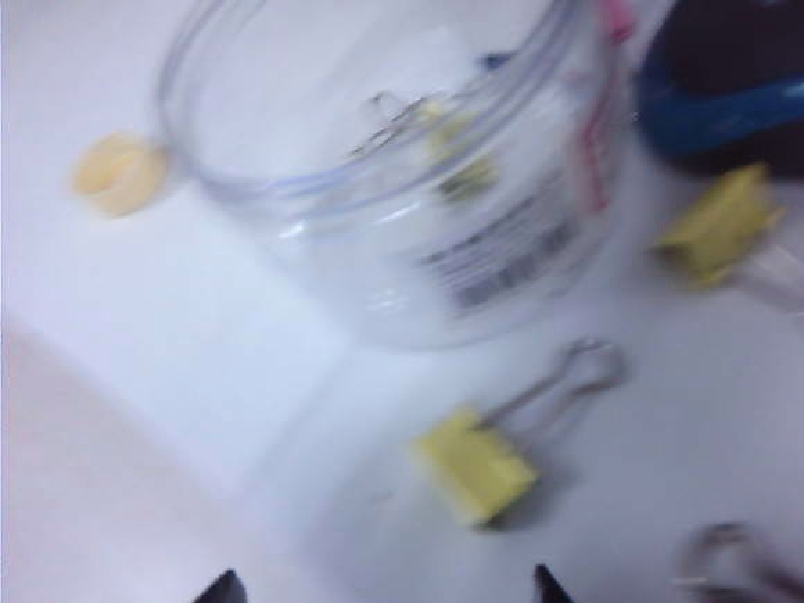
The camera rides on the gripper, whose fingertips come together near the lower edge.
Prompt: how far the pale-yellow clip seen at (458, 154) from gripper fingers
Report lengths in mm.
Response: Approx. 75 mm.

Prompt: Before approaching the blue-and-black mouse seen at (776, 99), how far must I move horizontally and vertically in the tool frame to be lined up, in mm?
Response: 76 mm to the right, 54 mm up.

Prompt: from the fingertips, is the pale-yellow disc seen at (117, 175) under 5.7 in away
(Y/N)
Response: N.

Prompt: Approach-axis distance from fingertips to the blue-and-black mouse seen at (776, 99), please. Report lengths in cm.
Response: Approx. 7.9 cm.

